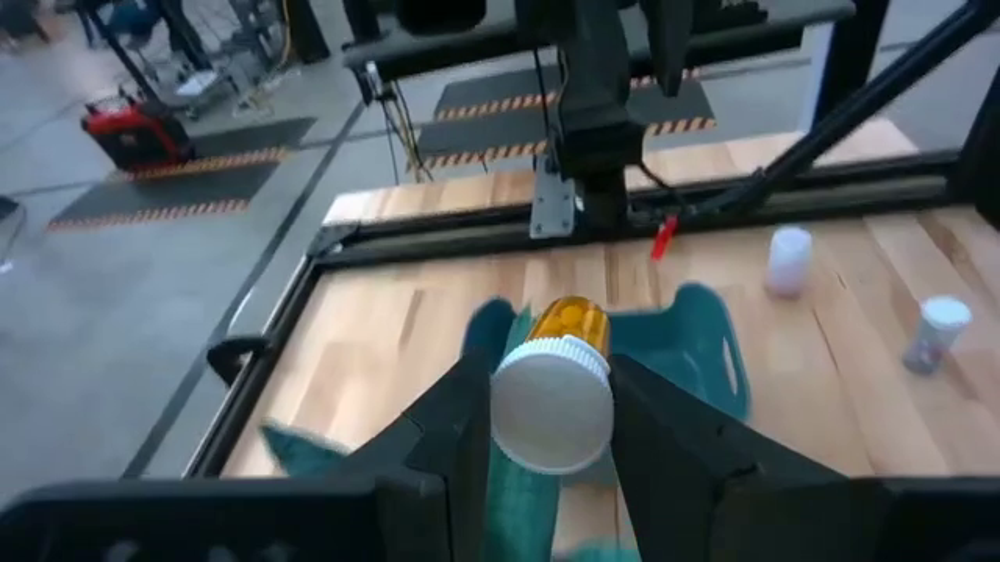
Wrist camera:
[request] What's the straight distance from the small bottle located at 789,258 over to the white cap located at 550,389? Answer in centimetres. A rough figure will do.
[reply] 42
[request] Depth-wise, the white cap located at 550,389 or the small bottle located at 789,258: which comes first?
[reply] white cap
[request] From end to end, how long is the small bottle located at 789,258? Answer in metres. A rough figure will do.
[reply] 0.07
